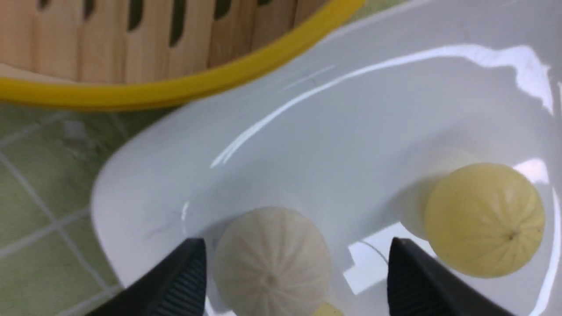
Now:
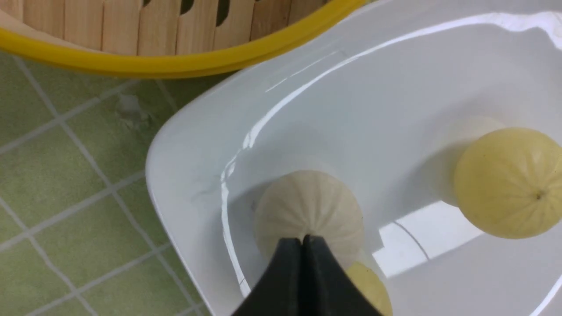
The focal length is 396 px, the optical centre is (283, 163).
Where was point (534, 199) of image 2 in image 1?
[507, 240]
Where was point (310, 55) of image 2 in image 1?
[277, 85]
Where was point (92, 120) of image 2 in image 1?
[35, 149]
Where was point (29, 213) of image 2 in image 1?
out of view
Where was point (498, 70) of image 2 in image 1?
[471, 102]
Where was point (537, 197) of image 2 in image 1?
[509, 238]
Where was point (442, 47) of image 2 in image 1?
[415, 78]
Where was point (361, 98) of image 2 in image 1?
[331, 129]
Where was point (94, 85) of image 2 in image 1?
[37, 111]
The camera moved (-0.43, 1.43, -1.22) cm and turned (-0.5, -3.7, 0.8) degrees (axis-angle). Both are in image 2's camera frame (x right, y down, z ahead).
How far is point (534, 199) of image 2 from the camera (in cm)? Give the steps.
Match in image 1: (507, 240)
Lens distortion: small
Corrected for the turn = (507, 240) rotated by (0.5, 3.7, -0.8) degrees = (543, 236)
Disparity in y = 236 - 199 = 37 px
Pixels from centre = 236 - 163 = 73 px
Depth = (focal length · move down - pixels from centre · move ahead) / disparity = (396 · 1.43 - 73 · (-1.22)) / 37 = (566.28 - (-89.06)) / 37 = 655.34 / 37 = 17.7 cm
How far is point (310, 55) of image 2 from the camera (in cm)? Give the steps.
Match in image 1: (277, 85)
Lens distortion: small
Corrected for the turn = (277, 85) rotated by (0.5, 3.7, -0.8) degrees = (301, 81)
Disparity in y = 81 - 55 = 26 px
Pixels from centre = 81 - 163 = -82 px
Depth = (focal length · move down - pixels from centre · move ahead) / disparity = (396 · 1.43 - (-82) · (-1.22)) / 26 = (566.28 - 100.04) / 26 = 466.24 / 26 = 17.9 cm
